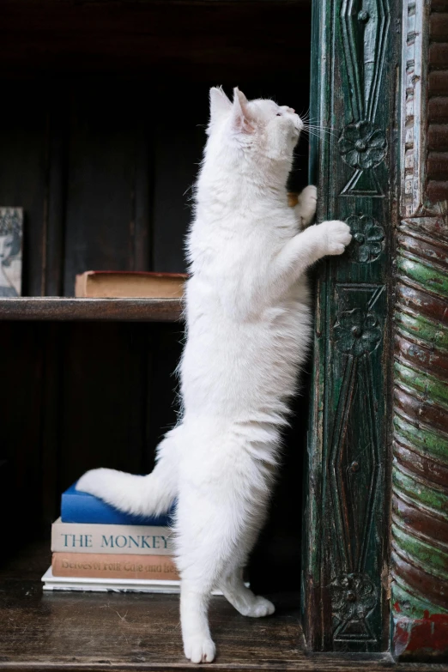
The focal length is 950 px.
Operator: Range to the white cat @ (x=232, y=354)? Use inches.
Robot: 38.6 inches or so.
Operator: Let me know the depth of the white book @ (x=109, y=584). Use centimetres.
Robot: It's 109.0 centimetres away.
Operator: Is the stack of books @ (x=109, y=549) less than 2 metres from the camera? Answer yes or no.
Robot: yes
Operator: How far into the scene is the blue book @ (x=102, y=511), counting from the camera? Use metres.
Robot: Looks like 1.089 metres.
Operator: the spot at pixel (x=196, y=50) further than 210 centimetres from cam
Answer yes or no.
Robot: no
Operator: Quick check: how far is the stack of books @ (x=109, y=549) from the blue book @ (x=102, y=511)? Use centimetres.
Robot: Around 4.4 centimetres.
